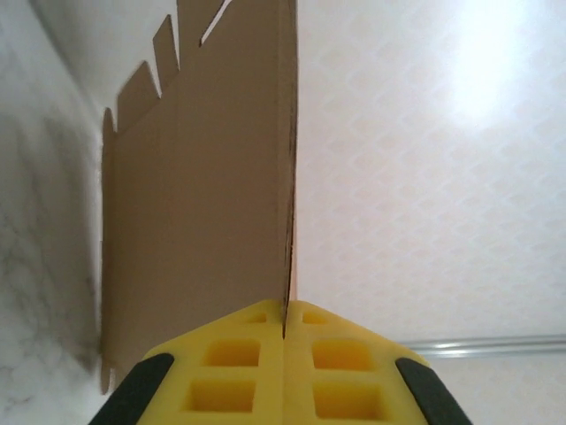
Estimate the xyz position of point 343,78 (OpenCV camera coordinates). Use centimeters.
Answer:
(8.1, -17.5, 45.5)

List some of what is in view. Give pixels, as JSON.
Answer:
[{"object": "sheet", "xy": [203, 195]}]

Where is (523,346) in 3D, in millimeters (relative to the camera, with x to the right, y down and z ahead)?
(601, 338, 854)

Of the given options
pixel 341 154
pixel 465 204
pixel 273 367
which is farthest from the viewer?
pixel 465 204

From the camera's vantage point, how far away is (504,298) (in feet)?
2.460

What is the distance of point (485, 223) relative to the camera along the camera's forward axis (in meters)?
0.605

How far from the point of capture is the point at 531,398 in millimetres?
792

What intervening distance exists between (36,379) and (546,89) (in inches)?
26.92

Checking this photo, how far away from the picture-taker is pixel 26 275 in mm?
350

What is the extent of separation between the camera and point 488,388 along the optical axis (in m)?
0.824

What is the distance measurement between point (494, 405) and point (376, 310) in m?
0.352

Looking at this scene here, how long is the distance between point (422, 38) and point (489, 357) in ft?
2.681

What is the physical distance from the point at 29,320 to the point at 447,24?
1.852ft

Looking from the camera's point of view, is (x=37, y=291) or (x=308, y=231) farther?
(x=308, y=231)

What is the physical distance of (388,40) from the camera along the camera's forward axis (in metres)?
0.421

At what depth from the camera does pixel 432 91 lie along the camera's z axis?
456mm

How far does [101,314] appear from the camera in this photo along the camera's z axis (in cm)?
44.3

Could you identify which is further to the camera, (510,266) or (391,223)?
(510,266)
